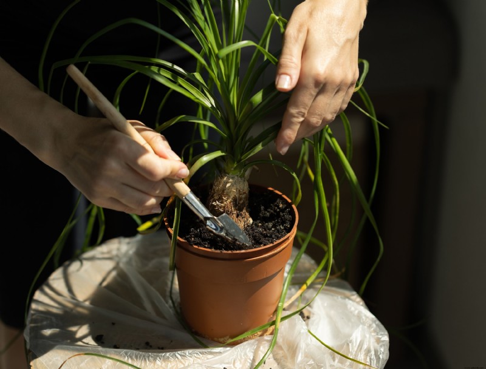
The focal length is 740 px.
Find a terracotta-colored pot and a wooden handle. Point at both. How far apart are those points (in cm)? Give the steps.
Terracotta-colored pot: at (231, 284), depth ~ 72.1 cm
Wooden handle: at (118, 120), depth ~ 65.8 cm
Gap across the image ~ 18.5 cm
Depth gap = 72.1 - 65.8 = 6.3 cm
Distance = sqrt(gap across the image**2 + depth gap**2) = sqrt(18.5**2 + 6.3**2) = 19.5 cm
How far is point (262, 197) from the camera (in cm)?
79.1
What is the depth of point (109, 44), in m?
0.865
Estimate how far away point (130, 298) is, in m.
0.852
